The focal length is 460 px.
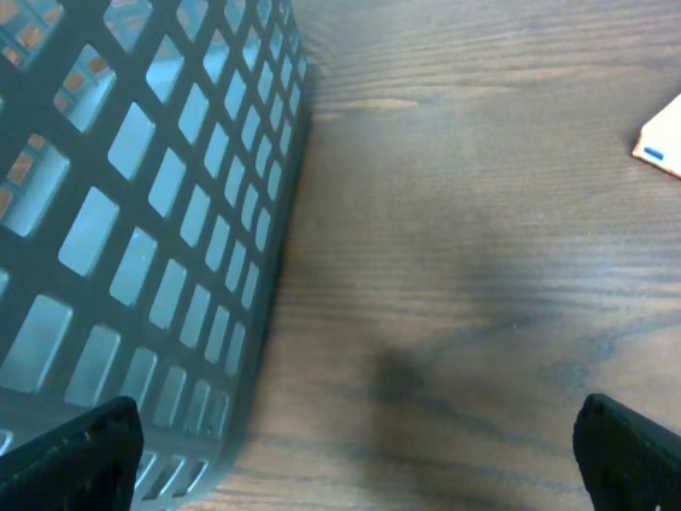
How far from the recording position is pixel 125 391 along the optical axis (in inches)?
6.24

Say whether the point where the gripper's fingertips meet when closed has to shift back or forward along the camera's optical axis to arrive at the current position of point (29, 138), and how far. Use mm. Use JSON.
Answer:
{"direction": "forward", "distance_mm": 21}

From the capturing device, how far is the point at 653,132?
259mm

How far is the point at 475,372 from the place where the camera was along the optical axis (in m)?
0.244

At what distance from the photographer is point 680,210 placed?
10.06 inches

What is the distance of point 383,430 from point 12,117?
0.680ft

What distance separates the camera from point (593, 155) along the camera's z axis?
28.8 centimetres

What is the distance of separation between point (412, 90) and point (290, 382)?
0.239 m

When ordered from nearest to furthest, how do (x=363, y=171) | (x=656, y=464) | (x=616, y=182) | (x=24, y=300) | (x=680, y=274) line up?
(x=656, y=464), (x=24, y=300), (x=680, y=274), (x=616, y=182), (x=363, y=171)

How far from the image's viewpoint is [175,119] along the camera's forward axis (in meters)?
0.173

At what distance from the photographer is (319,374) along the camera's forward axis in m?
0.267

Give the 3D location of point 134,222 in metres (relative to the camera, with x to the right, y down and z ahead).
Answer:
(-0.068, -0.011, 0.154)

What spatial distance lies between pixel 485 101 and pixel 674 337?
0.653 feet

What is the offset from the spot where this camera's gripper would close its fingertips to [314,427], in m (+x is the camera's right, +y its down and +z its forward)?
(-0.017, 0.061, 0.157)

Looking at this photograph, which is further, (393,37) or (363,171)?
(393,37)

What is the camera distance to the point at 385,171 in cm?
32.6

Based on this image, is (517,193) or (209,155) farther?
(517,193)

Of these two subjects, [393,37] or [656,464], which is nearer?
[656,464]

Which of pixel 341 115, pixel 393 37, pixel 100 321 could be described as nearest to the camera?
pixel 100 321

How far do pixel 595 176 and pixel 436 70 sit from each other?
0.153 meters

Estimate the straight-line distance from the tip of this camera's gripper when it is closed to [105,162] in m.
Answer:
0.106

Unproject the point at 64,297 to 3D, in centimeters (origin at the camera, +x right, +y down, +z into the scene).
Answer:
(-7.5, 1.1, 12.7)

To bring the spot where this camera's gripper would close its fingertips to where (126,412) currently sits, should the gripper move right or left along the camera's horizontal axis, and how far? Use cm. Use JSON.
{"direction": "left", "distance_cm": 4.5}

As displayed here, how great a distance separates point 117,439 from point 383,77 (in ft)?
1.142

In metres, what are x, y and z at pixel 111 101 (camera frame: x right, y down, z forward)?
(-0.070, -0.047, 0.142)

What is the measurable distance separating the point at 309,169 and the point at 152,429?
22.4cm

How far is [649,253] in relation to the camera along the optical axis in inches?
9.81
